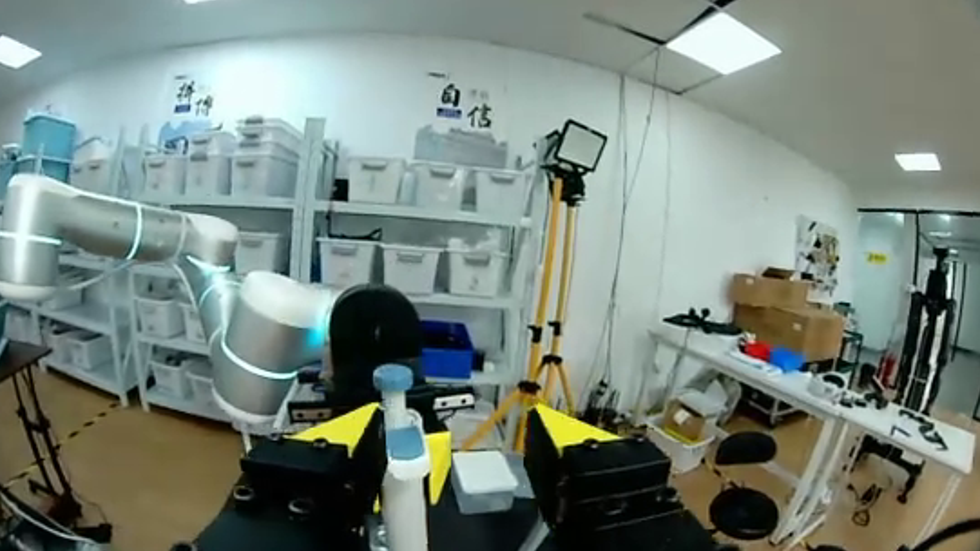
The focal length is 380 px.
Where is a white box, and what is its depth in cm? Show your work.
Position in the image: (408, 265)
Edges: (385, 267), (435, 270)
Apparent span = √((435 - 385)² + (270 - 267)²) = 50 px
Real span ≈ 24.2 cm
Depth = focal length × real span / apparent span = 380 × 24.2 / 50 = 183.9 cm
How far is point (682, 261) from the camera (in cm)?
268.1
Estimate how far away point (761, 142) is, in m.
2.735
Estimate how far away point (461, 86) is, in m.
2.342
